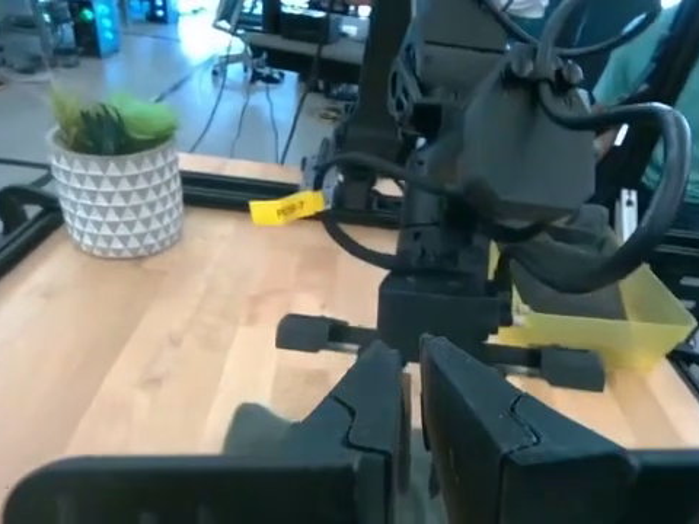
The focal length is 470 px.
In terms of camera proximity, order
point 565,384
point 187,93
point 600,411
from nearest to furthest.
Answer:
point 565,384 → point 600,411 → point 187,93

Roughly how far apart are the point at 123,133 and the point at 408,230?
359 mm

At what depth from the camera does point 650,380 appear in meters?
0.48

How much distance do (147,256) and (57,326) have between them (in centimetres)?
13.3

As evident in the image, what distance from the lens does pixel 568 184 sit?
0.20 metres

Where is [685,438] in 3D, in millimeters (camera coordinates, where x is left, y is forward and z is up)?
(-309, 419, -163)

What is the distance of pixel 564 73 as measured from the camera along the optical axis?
0.21m

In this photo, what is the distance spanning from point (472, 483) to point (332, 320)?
211mm

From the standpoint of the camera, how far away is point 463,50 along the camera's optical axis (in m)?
0.28

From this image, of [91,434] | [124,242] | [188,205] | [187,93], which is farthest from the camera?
[187,93]

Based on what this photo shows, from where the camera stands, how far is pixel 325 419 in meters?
0.07

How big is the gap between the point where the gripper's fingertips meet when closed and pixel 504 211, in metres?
0.12

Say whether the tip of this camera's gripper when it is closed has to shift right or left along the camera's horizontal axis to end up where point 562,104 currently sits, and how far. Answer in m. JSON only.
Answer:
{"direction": "right", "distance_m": 0.082}

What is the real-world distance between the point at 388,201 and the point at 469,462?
0.65m

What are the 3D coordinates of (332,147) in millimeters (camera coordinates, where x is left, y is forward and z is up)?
(22, 633, 153)

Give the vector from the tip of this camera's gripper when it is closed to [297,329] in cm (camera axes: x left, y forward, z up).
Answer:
(4.3, 16.7, -1.9)

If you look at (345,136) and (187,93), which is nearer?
(345,136)

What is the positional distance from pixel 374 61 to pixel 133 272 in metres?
0.36

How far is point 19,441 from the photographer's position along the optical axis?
0.35m

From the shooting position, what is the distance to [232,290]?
524 millimetres

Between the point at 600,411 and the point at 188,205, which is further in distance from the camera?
the point at 188,205

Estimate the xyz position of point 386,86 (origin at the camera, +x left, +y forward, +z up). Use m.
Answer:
(-0.044, 0.556, 0.207)

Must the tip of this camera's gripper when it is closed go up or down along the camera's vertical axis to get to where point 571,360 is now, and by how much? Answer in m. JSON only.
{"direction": "down", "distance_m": 0.031}

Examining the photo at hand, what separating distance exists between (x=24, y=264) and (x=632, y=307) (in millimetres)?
692

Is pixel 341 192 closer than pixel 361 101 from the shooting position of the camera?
No

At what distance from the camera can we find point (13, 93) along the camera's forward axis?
136.01 inches

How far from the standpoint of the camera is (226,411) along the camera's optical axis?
0.39 metres
